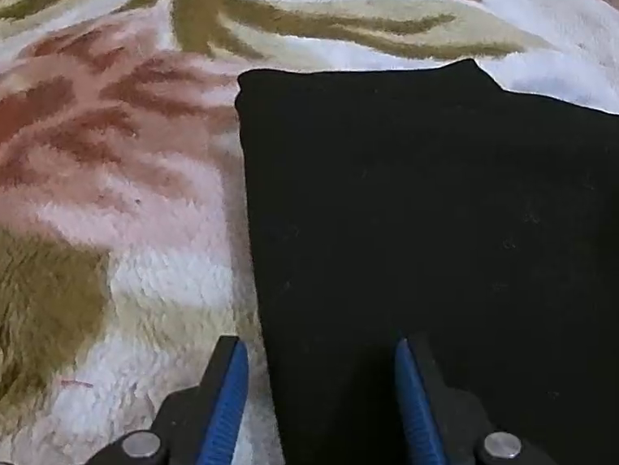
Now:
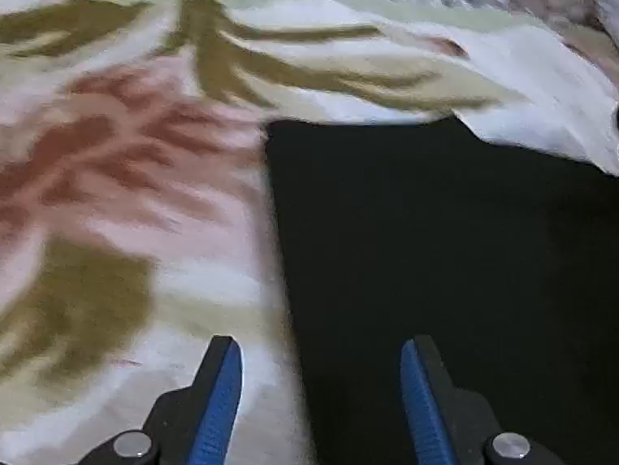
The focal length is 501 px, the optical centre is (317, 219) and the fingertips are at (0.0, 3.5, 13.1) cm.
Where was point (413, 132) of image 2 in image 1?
[420, 80]
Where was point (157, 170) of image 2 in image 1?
[120, 138]
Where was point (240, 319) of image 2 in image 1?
[208, 318]
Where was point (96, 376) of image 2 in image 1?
[38, 402]
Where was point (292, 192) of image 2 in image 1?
[263, 154]
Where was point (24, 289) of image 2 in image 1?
out of view
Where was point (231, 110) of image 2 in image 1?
[213, 64]
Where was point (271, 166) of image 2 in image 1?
[241, 124]
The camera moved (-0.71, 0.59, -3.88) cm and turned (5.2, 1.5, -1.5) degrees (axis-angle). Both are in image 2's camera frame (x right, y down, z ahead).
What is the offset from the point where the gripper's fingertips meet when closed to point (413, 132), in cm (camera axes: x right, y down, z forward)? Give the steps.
Match in image 1: (420, 80)
Lens distortion: small
With the camera's turn undone = (420, 80) rotated by (-5.2, -1.5, 1.5) degrees = (407, 131)
Shift in x = 407 − 413 = -6 px, too small to triangulate
Depth ≈ 26.1 cm
Right of the camera = (x − centre x) × depth ÷ focal length = (413 − 317) × 26.1 ÷ 501 = 5.0 cm
Down from the camera = (y − centre y) × depth ÷ focal length = (132 − 219) × 26.1 ÷ 501 = -4.5 cm
Offset = (right, down, depth) − fingertips = (5.0, -4.5, 26.1) − (0.0, 3.5, 13.1) = (5.0, -8.0, 13.0) cm
Between the fingers? no
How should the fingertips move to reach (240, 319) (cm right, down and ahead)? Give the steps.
Match in image 1: (208, 318)
Lens distortion: small
With the camera's turn undone = (208, 318) rotated by (-5.2, -1.5, 1.5) degrees = (188, 364)
Shift in x = 188 − 240 = -52 px
Pixels from centre = 188 − 317 = -129 px
Depth = (focal length × move right − pixels from centre × move ahead) ÷ shift = (501 × (-0.71) − (-129) × (-3.88)) ÷ (-52) = (-355.71 − 500.52) ÷ (-52) = -856.23 ÷ (-52) = 16.5 cm
Right of the camera = (x − centre x) × depth ÷ focal length = (240 − 317) × 16.5 ÷ 501 = -2.5 cm
Down from the camera = (y − centre y) × depth ÷ focal length = (319 − 219) × 16.5 ÷ 501 = 3.3 cm
Offset = (right, down, depth) − fingertips = (-2.5, 3.3, 16.5) − (0.0, 3.5, 13.1) = (-2.5, -0.2, 3.4) cm
Between the fingers? no
